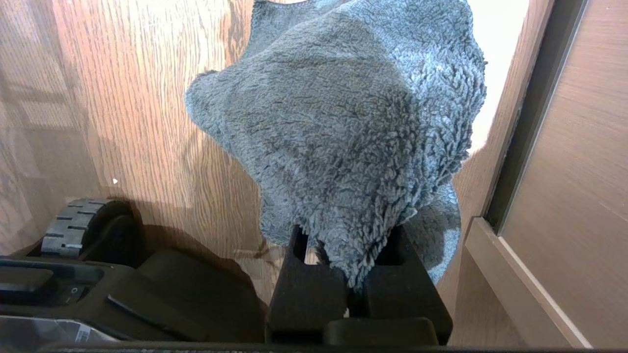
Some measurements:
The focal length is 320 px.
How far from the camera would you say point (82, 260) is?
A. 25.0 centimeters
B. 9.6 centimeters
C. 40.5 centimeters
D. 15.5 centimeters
C.
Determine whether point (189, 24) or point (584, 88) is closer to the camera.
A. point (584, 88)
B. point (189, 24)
A.
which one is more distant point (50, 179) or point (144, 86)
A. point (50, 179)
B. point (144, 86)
A.
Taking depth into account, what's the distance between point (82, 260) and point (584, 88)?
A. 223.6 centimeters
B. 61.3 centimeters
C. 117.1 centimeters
B.
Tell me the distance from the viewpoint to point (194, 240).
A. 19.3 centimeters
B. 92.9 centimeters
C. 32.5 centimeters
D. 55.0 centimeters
D.
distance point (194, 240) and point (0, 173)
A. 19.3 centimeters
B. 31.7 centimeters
B.
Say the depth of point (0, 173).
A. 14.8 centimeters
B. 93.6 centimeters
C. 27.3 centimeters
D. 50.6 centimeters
D.
